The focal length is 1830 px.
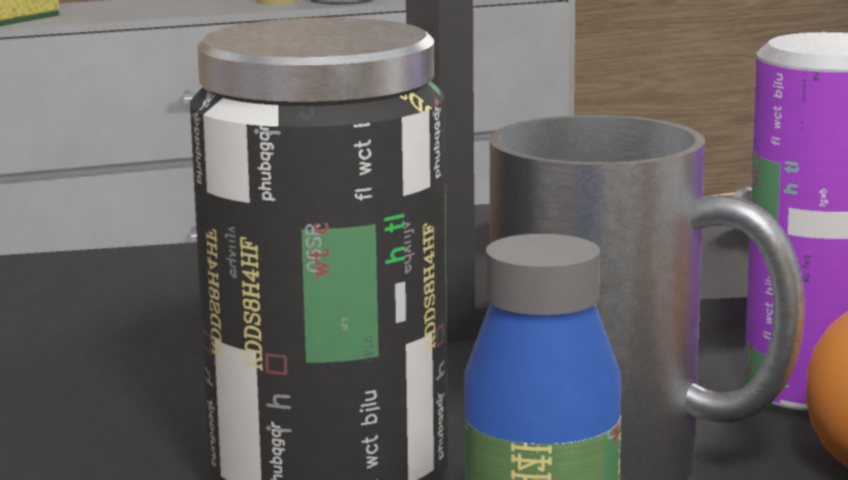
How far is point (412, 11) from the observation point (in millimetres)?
836

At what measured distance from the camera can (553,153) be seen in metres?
0.635

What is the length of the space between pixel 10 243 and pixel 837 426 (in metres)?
1.580

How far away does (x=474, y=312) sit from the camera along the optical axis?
750mm

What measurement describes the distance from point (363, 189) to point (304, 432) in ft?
0.264

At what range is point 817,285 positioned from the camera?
650mm

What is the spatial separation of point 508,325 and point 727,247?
371 millimetres

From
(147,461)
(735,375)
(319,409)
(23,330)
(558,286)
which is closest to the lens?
(558,286)

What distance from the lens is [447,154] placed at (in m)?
0.730

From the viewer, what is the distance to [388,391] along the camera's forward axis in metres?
0.576

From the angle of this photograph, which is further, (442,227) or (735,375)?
(735,375)

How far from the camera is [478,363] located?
1.583 feet

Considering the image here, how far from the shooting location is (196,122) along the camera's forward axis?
0.569 meters

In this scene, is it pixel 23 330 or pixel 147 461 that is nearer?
pixel 147 461

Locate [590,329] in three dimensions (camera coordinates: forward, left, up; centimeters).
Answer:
(47.7, -4.4, -2.3)

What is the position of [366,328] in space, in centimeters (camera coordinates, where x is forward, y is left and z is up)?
(56.7, 1.8, -2.7)

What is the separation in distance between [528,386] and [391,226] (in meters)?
0.106
